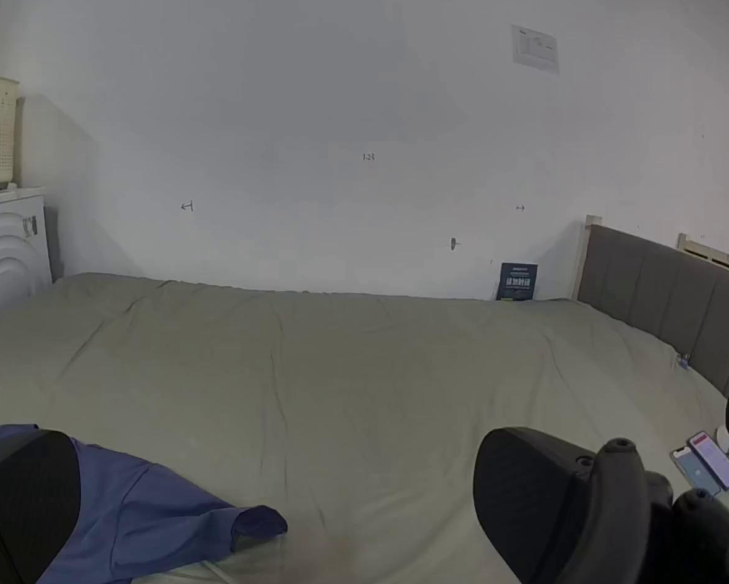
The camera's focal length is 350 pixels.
The camera is separated from point (x=263, y=88) by 1.030 m.
The distance between the lens and point (x=566, y=307) is 1.218 m.
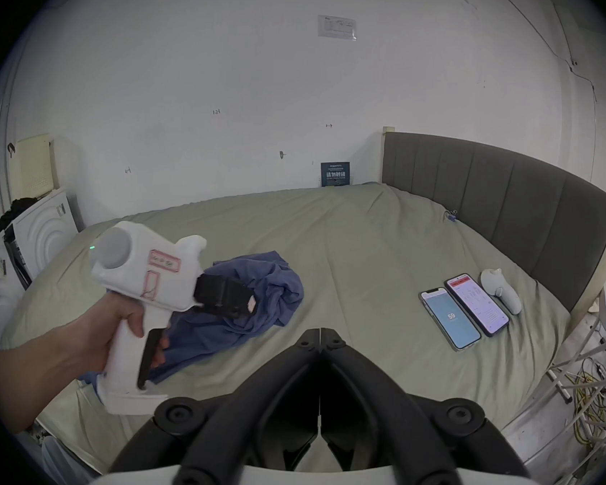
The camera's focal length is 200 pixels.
The camera is separated from point (x=269, y=180) by 1.125 m.
The distance between the lens and point (x=166, y=378) is 0.231 m.
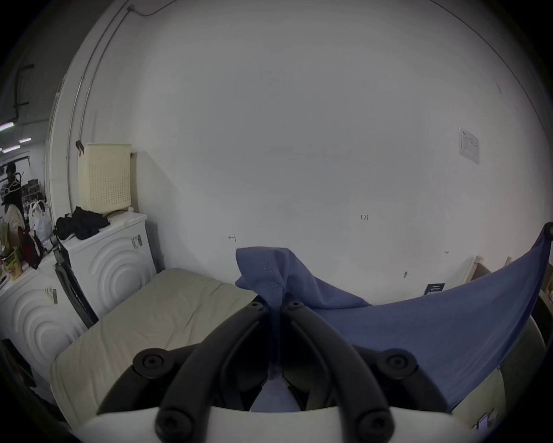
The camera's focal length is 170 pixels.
The camera is separated from point (x=161, y=280) by 0.793 m.
The distance between the lens and point (x=300, y=207) is 0.751 m.
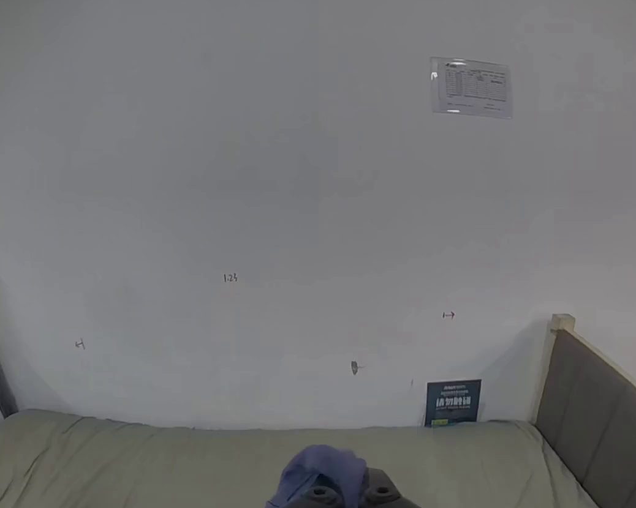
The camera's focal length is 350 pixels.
The camera is separated from point (x=80, y=361) by 1.068 m.
The distance between the lens and point (x=365, y=166) is 0.891 m.
